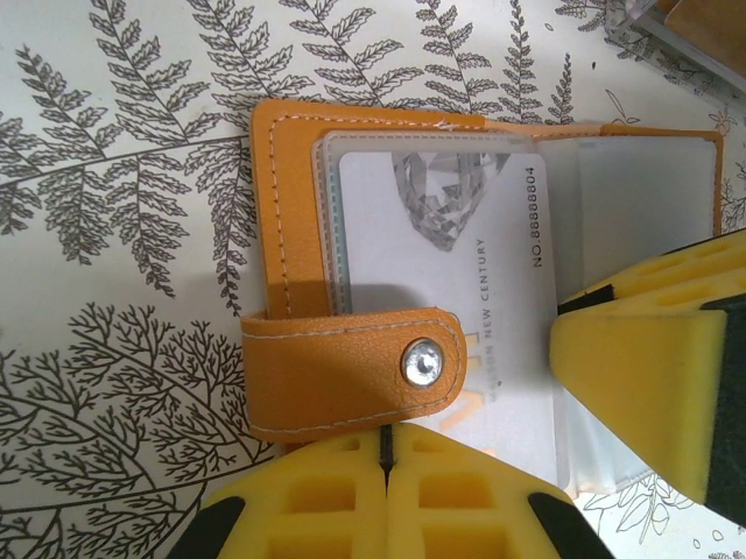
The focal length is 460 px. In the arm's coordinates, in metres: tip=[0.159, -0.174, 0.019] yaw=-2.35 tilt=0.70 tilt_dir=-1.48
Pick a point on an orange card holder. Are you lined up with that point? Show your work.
Orange card holder: pixel (291, 233)
Spot straight below the gripper: (365, 435)
Gap right in the image ≈ -0.020 m
Gap up in the image ≈ 0.044 m
Image right, in the arm's axes = (cos(yaw), sin(yaw)) = (cos(-2.35), sin(-2.35)) = (-0.703, -0.711)
Image up, in the arm's axes = (-sin(yaw), cos(yaw)) = (0.711, -0.703)
Move = gap right × image right + gap up × image up = -0.020 × (-0.703, -0.711) + 0.044 × (0.711, -0.703) = (0.045, -0.017) m
Goal = tip + move = (0.159, -0.174) + (0.045, -0.017) = (0.204, -0.191) m
Length of the move = √(0.045² + (-0.017)²) = 0.048 m
Lined up (within 0.02 m)? 0.048 ≥ 0.02, so no
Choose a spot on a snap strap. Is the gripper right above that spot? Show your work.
Snap strap: pixel (350, 373)
Spot straight below the gripper: (365, 435)
Gap right in the image ≈ -0.011 m
Gap up in the image ≈ 0.017 m
Image right, in the arm's axes = (cos(yaw), sin(yaw)) = (cos(-2.35), sin(-2.35)) = (-0.703, -0.711)
Image up, in the arm's axes = (-sin(yaw), cos(yaw)) = (0.711, -0.703)
Move = gap right × image right + gap up × image up = -0.011 × (-0.703, -0.711) + 0.017 × (0.711, -0.703) = (0.020, -0.004) m
Goal = tip + move = (0.159, -0.174) + (0.020, -0.004) = (0.179, -0.178) m
Length of the move = √(0.020² + (-0.004)²) = 0.02040 m
Lined up (within 0.02 m)? 0.02040 ≥ 0.02, so no
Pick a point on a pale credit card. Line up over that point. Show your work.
Pale credit card: pixel (456, 233)
Spot straight below the gripper: (365, 435)
Gap right in the image ≈ 0.019 m
Gap up in the image ≈ 0.045 m
Image right, in the arm's axes = (cos(yaw), sin(yaw)) = (cos(-2.35), sin(-2.35)) = (-0.703, -0.711)
Image up, in the arm's axes = (-sin(yaw), cos(yaw)) = (0.711, -0.703)
Move = gap right × image right + gap up × image up = 0.019 × (-0.703, -0.711) + 0.045 × (0.711, -0.703) = (0.019, -0.045) m
Goal = tip + move = (0.159, -0.174) + (0.019, -0.045) = (0.178, -0.219) m
Length of the move = √(0.019² + (-0.045)²) = 0.049 m
Lined up already (within 0.02 m)? 0.049 ≥ 0.02, so no
